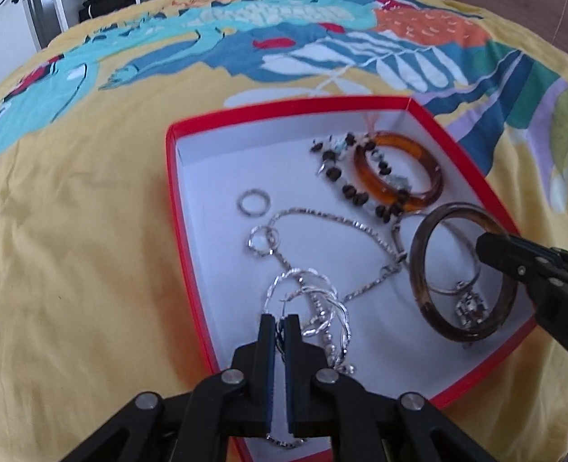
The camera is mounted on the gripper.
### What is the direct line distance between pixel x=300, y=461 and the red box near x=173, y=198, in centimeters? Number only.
13.7

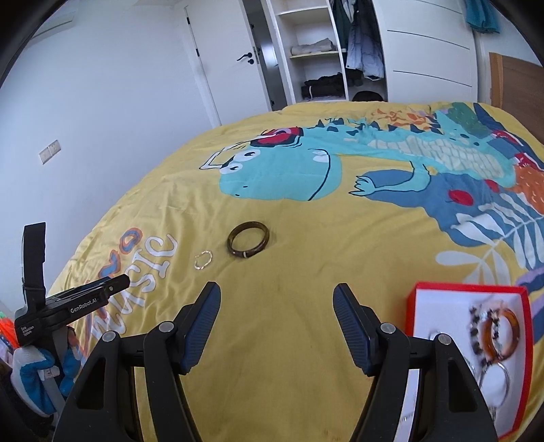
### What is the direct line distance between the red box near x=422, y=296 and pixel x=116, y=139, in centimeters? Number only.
187.3

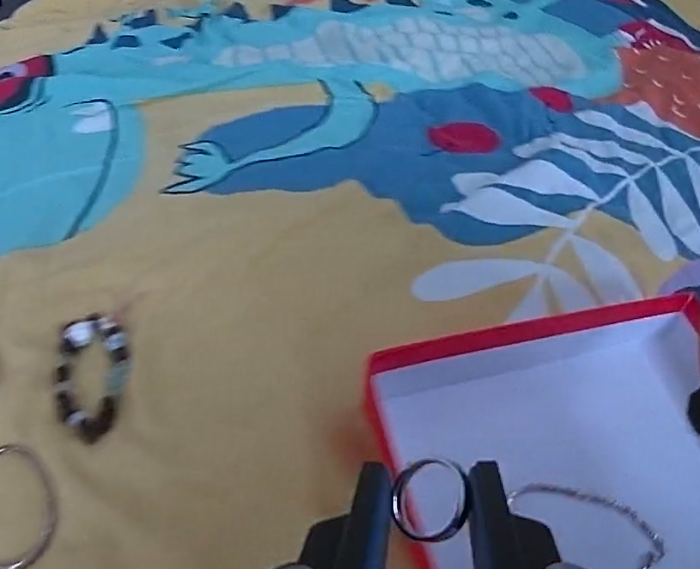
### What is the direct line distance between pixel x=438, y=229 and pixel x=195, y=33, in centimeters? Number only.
48.6

